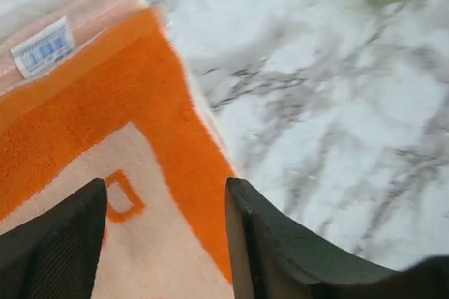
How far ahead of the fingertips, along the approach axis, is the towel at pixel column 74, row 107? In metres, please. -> around 0.072 metres
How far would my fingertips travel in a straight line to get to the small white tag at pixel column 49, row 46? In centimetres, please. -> around 11.3 centimetres
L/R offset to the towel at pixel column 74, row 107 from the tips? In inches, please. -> 2.0 inches left
